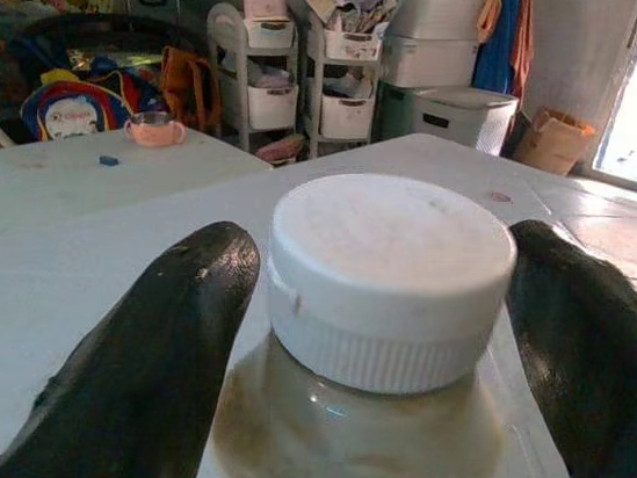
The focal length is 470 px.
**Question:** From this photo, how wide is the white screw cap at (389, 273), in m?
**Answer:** 0.035

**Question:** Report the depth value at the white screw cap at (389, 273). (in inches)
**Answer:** 2.5

